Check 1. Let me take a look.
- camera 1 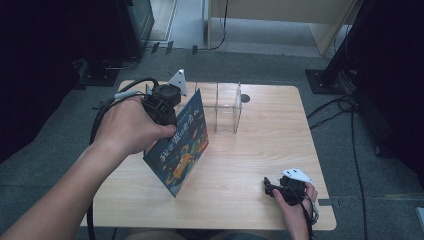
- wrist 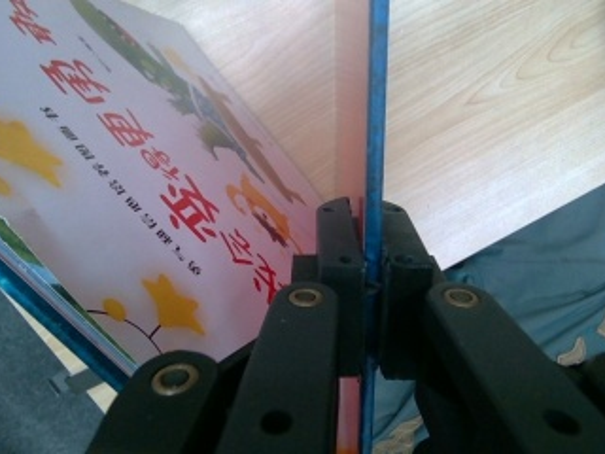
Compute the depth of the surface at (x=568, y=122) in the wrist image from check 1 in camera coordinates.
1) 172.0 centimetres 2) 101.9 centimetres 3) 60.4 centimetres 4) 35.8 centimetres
4) 35.8 centimetres
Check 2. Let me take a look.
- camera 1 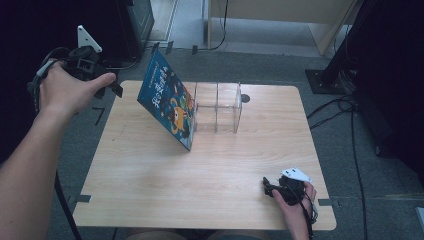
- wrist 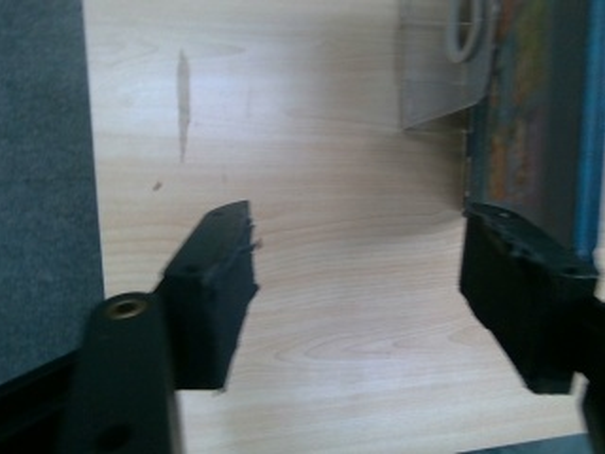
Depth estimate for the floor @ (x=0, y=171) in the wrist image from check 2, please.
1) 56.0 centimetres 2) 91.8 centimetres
2) 91.8 centimetres
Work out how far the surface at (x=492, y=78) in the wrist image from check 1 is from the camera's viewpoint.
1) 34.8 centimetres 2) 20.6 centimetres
1) 34.8 centimetres
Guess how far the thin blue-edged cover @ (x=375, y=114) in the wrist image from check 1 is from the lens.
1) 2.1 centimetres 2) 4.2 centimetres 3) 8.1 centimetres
3) 8.1 centimetres
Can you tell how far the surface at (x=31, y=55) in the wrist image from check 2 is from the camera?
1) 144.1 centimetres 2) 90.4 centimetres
2) 90.4 centimetres
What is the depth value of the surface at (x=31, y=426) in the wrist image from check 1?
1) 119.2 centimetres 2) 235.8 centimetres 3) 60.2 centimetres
1) 119.2 centimetres
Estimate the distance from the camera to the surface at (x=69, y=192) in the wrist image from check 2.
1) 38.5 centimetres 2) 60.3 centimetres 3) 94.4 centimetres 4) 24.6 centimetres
3) 94.4 centimetres
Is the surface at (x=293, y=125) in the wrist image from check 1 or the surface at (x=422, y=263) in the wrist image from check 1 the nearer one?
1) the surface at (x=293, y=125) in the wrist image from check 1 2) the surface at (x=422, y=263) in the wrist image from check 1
2) the surface at (x=422, y=263) in the wrist image from check 1
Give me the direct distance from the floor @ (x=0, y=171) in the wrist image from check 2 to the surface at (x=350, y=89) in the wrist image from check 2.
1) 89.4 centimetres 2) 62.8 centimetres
1) 89.4 centimetres
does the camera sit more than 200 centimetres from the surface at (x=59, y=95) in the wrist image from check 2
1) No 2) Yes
1) No
